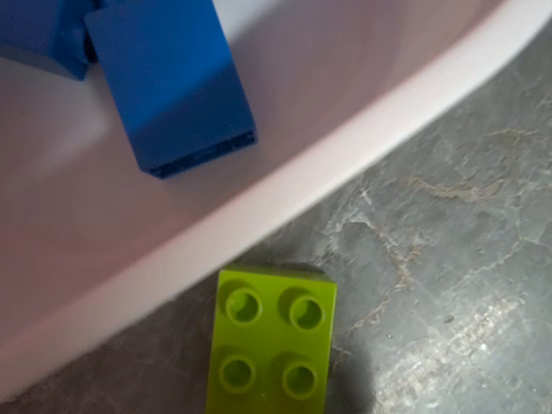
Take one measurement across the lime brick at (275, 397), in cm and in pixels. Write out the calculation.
Physical span ≈ 3.1 cm
Edge pixels: (207, 390), (323, 402)
Span in the image = √((323 − 207)² + (402 − 390)²) = 117 px
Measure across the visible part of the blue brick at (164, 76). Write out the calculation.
Physical span ≈ 3.1 cm
Edge pixels: (113, 96), (230, 52)
Span in the image = √((230 − 113)² + (96 − 52)²) = 125 px
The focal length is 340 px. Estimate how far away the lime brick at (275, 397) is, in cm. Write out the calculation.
Depth = focal length × physical span ÷ span in the image = 340 × 3.1 ÷ 117 = 9.0 cm
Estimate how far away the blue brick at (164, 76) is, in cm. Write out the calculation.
Depth = focal length × physical span ÷ span in the image = 340 × 3.1 ÷ 125 = 8.4 cm
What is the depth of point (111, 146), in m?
0.102
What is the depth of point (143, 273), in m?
0.041
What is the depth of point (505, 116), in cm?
10.9
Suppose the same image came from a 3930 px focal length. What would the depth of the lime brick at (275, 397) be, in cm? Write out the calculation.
Depth = focal length × physical span ÷ span in the image = 3930 × 3.1 ÷ 117 = 104.1 cm
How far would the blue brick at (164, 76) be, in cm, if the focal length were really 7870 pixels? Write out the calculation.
Depth = focal length × physical span ÷ span in the image = 7870 × 3.1 ÷ 125 = 195.2 cm
